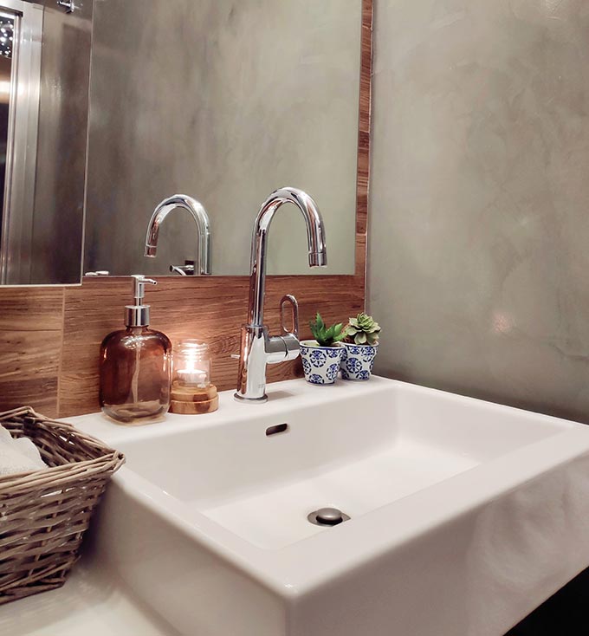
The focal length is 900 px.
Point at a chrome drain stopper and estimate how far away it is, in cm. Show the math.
Pixel: (327, 516)
Edge pixels: (307, 517), (348, 516)
Size in pixels = sqrt((348 - 307)**2 + (517 - 516)**2) = 41 px
Actual size ~ 5.0 cm
Depth = focal length * actual size / size in pixels = 900 * 5.0 / 41 = 109.8 cm
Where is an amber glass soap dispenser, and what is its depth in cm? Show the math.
Pixel: (136, 365)
Edge pixels: (132, 422), (139, 275)
Size in pixels = sqrt((139 - 132)**2 + (422 - 275)**2) = 147 px
Actual size ~ 17.8 cm
Depth = focal length * actual size / size in pixels = 900 * 17.8 / 147 = 109.0 cm
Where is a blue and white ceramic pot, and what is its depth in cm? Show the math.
Pixel: (320, 361)
Edge pixels: (308, 340), (332, 383)
Size in pixels = sqrt((332 - 308)**2 + (383 - 340)**2) = 49 px
Actual size ~ 7.2 cm
Depth = focal length * actual size / size in pixels = 900 * 7.2 / 49 = 132.2 cm
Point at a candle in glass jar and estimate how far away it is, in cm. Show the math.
Pixel: (192, 364)
Edge pixels: (189, 340), (195, 386)
Size in pixels = sqrt((195 - 189)**2 + (386 - 340)**2) = 46 px
Actual size ~ 6.0 cm
Depth = focal length * actual size / size in pixels = 900 * 6.0 / 46 = 117.4 cm
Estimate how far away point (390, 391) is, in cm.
133.0
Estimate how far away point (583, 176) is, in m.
1.188
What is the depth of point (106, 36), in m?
1.125
